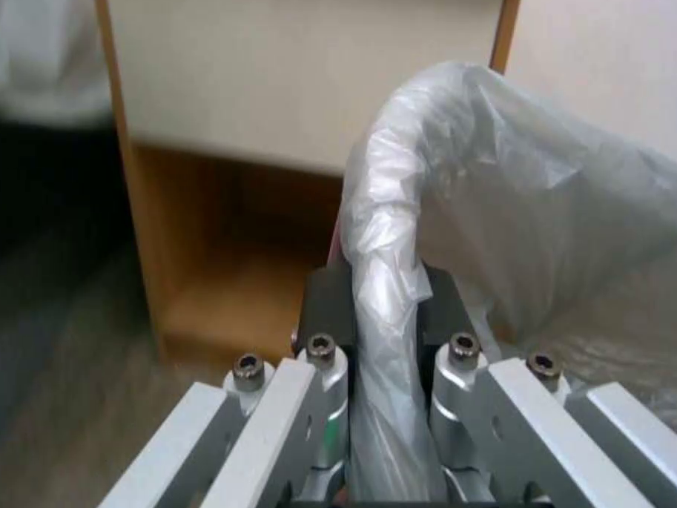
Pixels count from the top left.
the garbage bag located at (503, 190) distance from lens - 15.3 centimeters
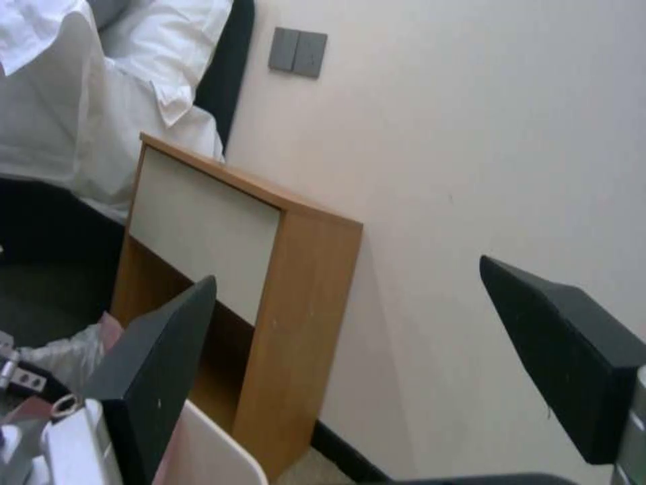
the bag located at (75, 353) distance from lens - 32.7 centimeters
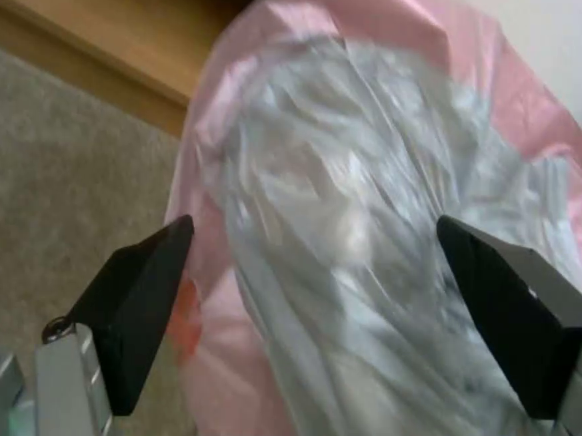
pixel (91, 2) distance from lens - 36.0 centimeters
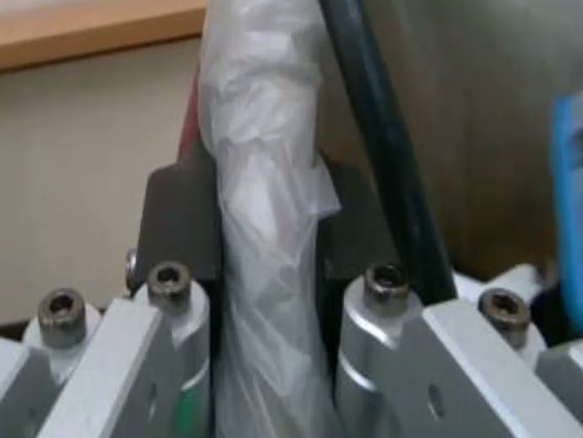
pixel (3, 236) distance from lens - 37.0 centimeters
